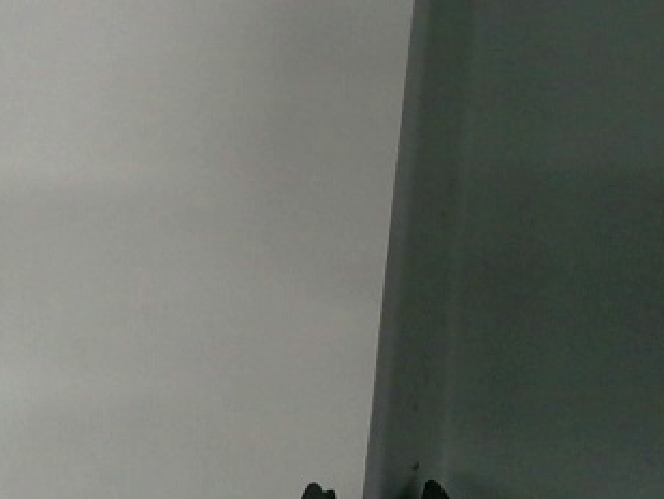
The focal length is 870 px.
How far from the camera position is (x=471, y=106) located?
123 mm

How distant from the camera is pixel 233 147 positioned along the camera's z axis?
19.7cm

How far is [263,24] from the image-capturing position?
8.00 inches

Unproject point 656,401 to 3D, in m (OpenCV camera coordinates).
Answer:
(0.040, 0.019, 0.108)

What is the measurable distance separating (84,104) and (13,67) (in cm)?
1.9

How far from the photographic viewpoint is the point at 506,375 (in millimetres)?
110

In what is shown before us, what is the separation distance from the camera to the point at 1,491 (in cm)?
17.6

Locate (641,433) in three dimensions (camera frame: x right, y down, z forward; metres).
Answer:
(0.038, 0.023, 0.107)

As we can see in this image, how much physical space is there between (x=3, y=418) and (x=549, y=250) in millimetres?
124

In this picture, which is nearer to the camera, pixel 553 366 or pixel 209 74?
pixel 553 366

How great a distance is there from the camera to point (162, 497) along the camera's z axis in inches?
6.90

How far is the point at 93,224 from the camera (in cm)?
19.4

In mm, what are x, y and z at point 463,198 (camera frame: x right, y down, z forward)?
(18, -7, 120)

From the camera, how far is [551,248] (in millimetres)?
115

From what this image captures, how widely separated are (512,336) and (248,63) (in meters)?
0.112

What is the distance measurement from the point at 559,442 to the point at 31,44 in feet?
0.503

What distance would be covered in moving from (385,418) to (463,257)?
2.6 cm

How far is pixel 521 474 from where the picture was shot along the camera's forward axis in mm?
106

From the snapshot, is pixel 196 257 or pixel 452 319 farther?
pixel 196 257

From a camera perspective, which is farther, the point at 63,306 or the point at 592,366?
the point at 63,306
